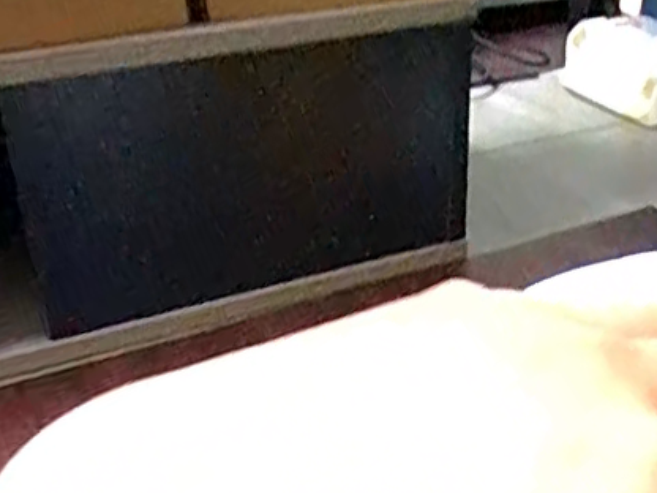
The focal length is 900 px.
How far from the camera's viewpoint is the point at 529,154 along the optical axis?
90.5cm

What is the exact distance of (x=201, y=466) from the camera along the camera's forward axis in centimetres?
18.0

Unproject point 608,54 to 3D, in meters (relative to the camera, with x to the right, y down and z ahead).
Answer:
(0.311, -0.213, 0.984)

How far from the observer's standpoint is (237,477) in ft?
0.60

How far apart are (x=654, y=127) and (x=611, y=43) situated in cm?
12.4

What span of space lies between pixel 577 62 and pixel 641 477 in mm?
937

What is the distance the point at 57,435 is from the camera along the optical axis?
0.532 feet

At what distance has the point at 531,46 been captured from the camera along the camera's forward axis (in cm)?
130.0

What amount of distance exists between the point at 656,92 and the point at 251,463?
2.737ft

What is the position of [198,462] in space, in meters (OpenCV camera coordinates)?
(-0.026, 0.043, 0.179)

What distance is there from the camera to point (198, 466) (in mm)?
179

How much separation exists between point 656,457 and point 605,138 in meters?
0.84

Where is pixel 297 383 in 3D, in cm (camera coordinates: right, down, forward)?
(-0.6, 2.6, 17.4)

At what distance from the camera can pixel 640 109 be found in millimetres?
915

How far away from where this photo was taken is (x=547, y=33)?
1333mm

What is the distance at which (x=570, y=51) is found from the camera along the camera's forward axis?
100.0cm
